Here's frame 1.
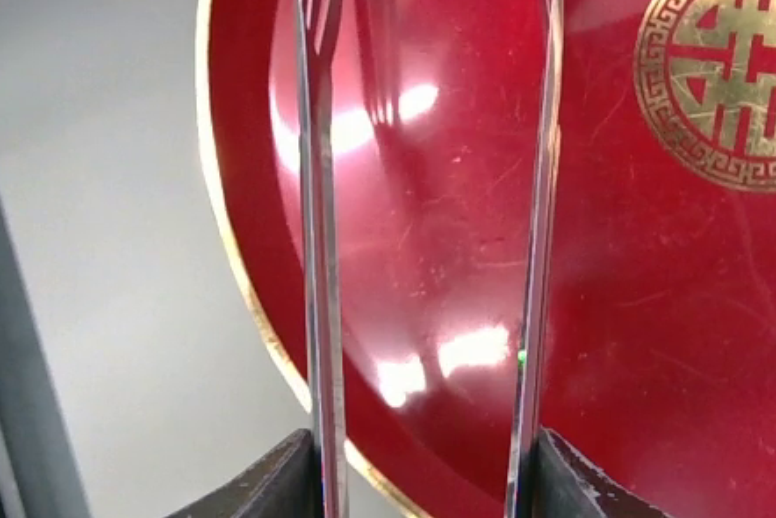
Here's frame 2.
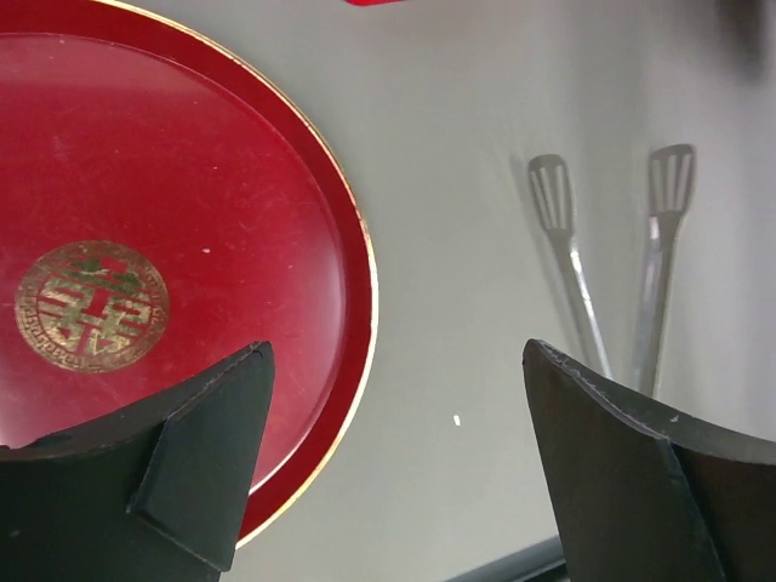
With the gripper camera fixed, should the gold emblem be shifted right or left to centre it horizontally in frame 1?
left
